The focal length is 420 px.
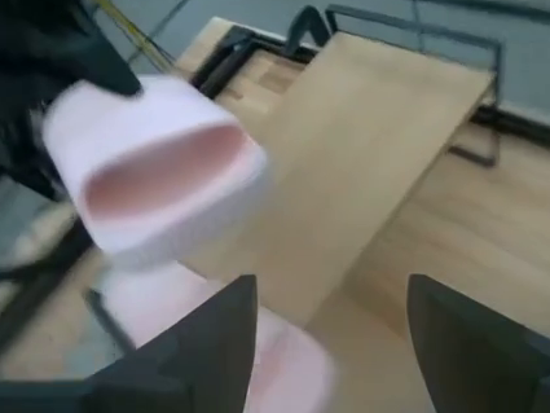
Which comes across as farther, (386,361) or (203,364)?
(386,361)

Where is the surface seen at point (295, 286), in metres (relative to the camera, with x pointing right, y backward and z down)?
(0.018, -0.355, 0.068)

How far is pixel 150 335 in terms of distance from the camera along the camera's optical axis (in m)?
0.369

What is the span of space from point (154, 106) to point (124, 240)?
7.1cm

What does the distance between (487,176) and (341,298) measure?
8.82 inches

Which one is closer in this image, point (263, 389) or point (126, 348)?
point (263, 389)

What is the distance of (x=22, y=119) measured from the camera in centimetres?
26.5

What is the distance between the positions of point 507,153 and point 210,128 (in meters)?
0.405

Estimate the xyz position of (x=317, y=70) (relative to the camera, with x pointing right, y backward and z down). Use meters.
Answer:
(0.048, -0.463, -0.150)

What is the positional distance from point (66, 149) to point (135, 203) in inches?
1.75

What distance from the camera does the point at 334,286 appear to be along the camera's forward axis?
0.343 metres

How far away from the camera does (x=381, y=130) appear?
1.286ft

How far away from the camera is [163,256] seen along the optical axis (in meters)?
0.204

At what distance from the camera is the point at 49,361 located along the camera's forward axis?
26.06 inches

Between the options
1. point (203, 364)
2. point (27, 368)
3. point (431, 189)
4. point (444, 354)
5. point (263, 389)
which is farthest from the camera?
point (27, 368)

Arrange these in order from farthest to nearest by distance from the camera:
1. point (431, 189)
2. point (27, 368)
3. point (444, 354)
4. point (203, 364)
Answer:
point (27, 368)
point (431, 189)
point (444, 354)
point (203, 364)

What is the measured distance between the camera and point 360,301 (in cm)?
48.1

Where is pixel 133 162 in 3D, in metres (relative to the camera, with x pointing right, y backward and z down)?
(-0.067, -0.204, -0.021)

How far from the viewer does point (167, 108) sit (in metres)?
0.217

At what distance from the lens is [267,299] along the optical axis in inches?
14.21

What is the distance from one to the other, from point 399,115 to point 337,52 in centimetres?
12.3

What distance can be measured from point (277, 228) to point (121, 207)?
0.202 meters
